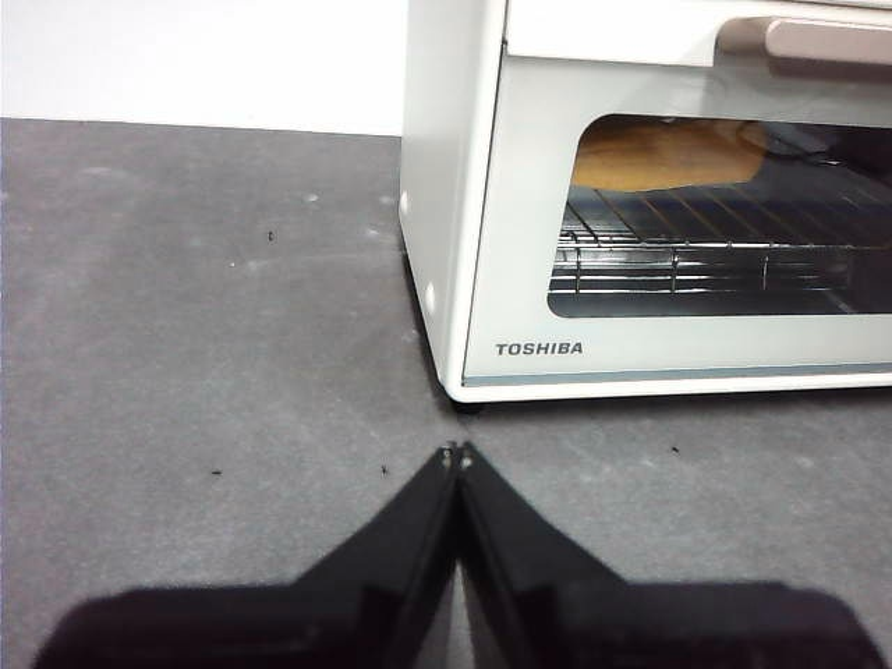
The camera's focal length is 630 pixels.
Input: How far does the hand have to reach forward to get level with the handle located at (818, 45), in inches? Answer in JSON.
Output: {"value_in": 4.3}
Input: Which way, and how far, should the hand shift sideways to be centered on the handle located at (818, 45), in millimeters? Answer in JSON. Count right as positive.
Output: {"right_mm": 111}
